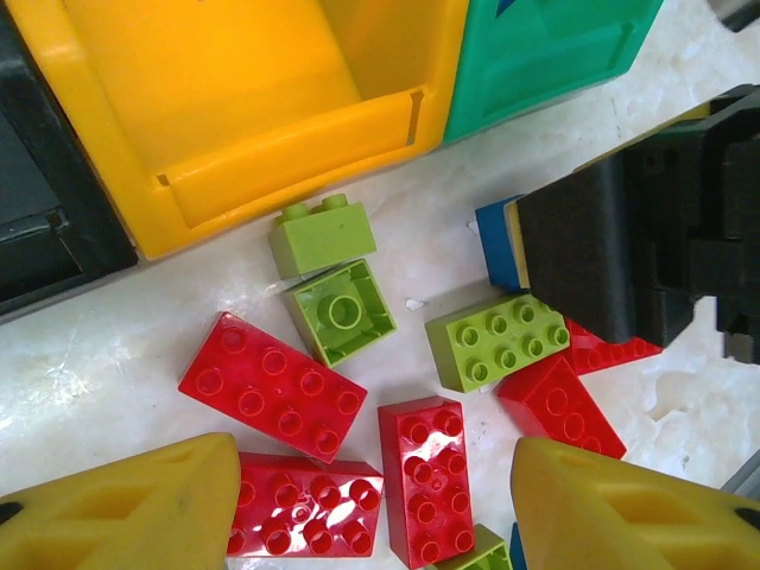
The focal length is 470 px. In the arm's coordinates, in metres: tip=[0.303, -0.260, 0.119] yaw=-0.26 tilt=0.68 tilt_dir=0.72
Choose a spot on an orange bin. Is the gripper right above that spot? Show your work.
Orange bin: at (285, 154)
Spot straight below the gripper: (280, 403)
Offset right in the image ~ -0.006 m
Offset up in the image ~ 0.084 m
Image right, in the arm's axes = (cos(yaw), sin(yaw)) = (cos(-0.26), sin(-0.26)) = (0.966, -0.257)
Image up, in the arm's axes = (-sin(yaw), cos(yaw)) = (0.257, 0.966)
Move = offset right * image right + offset up * image up = -0.006 * (0.966, -0.257) + 0.084 * (0.257, 0.966) = (0.016, 0.083) m
Goal = tip + move = (0.303, -0.260) + (0.016, 0.083) = (0.319, -0.177) m
Length of the move = sqrt(0.016**2 + 0.083**2) = 0.085 m
Lined up (within 0.02 m)? 0.085 >= 0.02, so no
